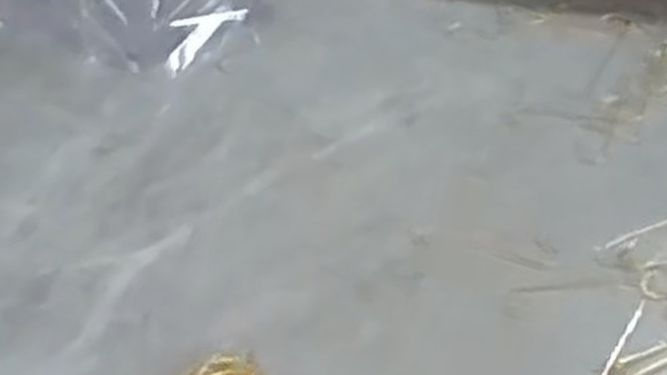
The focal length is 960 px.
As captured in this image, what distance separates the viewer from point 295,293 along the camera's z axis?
420mm

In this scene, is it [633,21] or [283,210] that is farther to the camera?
[633,21]

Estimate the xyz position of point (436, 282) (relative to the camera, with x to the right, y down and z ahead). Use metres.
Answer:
(0.046, 0.042, 0.427)

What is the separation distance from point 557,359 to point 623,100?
0.151 metres

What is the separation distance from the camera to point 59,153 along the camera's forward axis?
1.559ft

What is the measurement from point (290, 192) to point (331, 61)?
0.086 m

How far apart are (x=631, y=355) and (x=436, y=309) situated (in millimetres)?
83

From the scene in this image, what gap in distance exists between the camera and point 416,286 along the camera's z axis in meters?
0.424

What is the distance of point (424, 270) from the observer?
1.414 ft

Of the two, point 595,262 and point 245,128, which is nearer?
point 595,262

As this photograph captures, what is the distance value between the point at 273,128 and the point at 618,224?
0.170 metres

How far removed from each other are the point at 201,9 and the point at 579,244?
0.754ft

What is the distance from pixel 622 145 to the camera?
46.6cm

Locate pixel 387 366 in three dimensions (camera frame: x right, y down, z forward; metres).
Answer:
(0.022, 0.074, 0.398)

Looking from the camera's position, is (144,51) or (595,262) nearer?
(595,262)

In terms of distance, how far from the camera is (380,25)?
52.0 cm

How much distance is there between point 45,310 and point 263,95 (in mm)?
153

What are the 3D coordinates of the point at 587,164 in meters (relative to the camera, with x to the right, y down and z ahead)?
(0.119, -0.011, 0.455)

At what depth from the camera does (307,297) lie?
41.8 cm

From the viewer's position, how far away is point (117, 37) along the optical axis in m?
0.499

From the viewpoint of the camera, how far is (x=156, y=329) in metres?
0.412
